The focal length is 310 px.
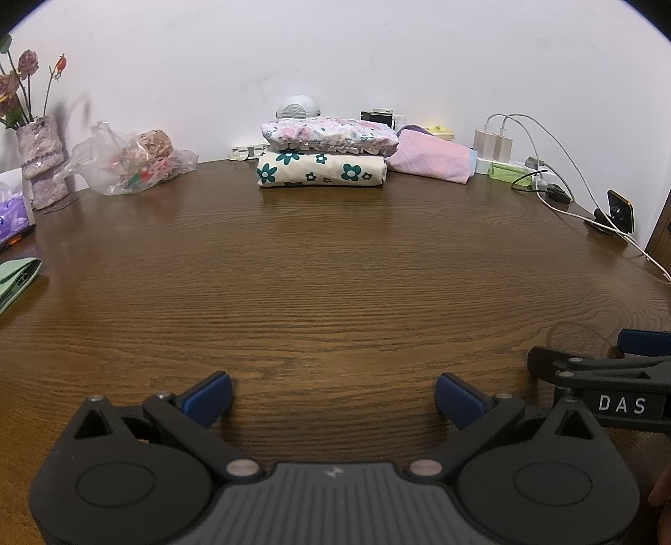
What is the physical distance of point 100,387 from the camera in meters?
0.144

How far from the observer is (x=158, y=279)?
23.4cm

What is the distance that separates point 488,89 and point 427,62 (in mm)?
159

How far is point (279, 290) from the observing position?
0.223 meters

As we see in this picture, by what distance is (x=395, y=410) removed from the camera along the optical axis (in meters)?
0.147

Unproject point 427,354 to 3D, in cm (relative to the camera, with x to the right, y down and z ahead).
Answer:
(5.3, 3.3, 17.6)

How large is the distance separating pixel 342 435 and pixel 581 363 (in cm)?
11.7

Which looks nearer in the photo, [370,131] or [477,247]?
[477,247]

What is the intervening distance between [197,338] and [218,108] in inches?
23.44

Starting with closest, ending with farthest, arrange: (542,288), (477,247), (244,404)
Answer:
(244,404) → (542,288) → (477,247)

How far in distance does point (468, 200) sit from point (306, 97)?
373 mm

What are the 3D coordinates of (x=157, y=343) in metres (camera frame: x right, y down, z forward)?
(-0.117, 0.029, 0.177)

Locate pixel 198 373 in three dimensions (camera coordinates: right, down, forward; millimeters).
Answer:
(-78, 42, 161)

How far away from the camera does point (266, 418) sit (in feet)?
0.466

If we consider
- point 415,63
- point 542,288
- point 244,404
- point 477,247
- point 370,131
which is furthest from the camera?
point 415,63

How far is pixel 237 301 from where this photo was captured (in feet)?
0.698

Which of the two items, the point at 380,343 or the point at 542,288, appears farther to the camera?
the point at 542,288

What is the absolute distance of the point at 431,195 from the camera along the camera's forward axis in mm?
403

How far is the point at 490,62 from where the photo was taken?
0.486 m

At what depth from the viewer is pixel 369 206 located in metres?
0.356

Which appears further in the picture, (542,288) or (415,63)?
(415,63)

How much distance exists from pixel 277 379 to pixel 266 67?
2.097 feet

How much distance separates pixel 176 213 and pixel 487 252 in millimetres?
370
